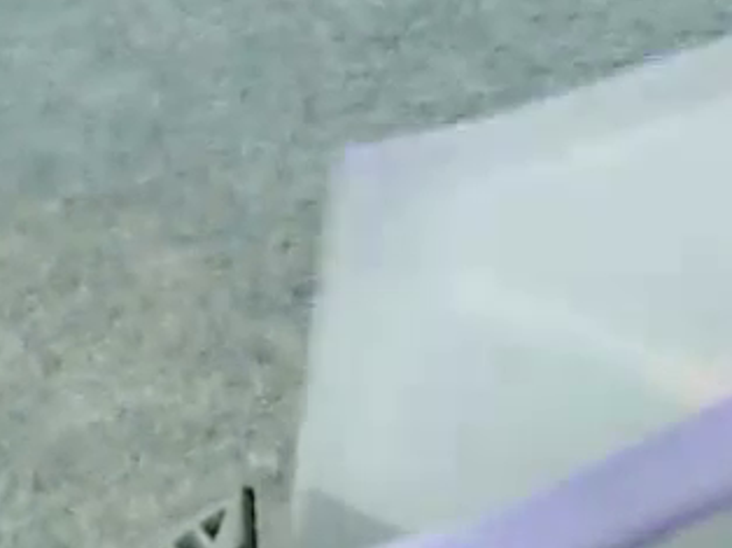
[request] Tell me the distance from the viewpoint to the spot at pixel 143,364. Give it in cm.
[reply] about 28.1 cm
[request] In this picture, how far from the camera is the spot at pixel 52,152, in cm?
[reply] about 34.3 cm
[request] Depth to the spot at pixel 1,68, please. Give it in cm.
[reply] about 37.6 cm
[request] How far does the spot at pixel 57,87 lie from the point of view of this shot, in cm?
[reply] about 36.7 cm
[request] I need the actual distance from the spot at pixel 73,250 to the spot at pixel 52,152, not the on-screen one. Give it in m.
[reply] about 0.047 m
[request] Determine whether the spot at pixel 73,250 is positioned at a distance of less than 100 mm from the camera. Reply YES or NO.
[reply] NO
